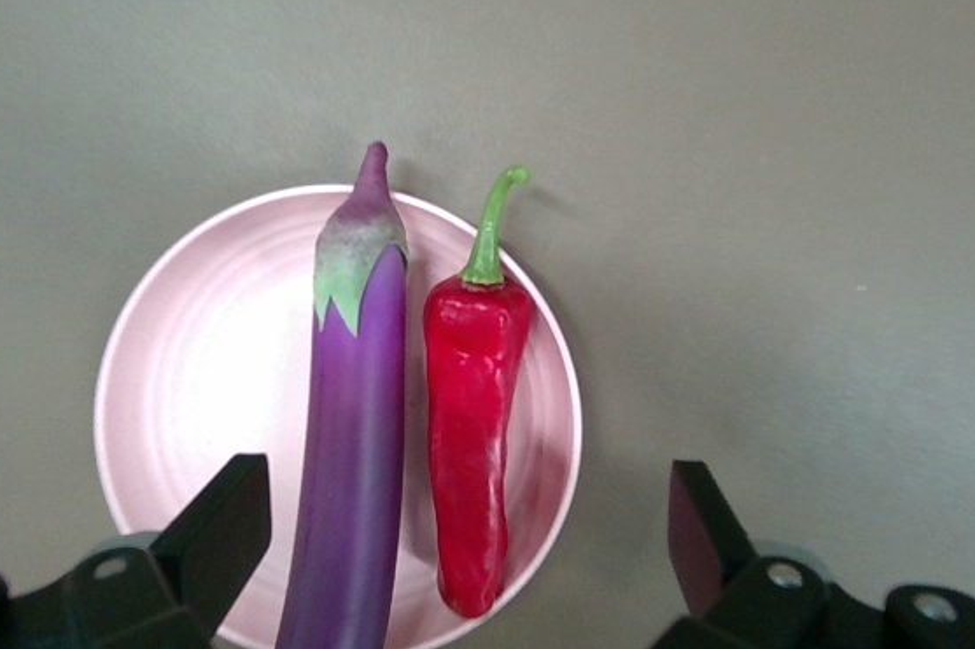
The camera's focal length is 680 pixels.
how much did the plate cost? can't tell from the photo
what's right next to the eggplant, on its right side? a red chili pepper
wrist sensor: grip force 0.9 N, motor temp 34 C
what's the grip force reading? 0.9 N
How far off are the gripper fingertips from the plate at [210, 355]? 17.9 cm
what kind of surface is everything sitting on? It's a plain, smooth greyish surface.
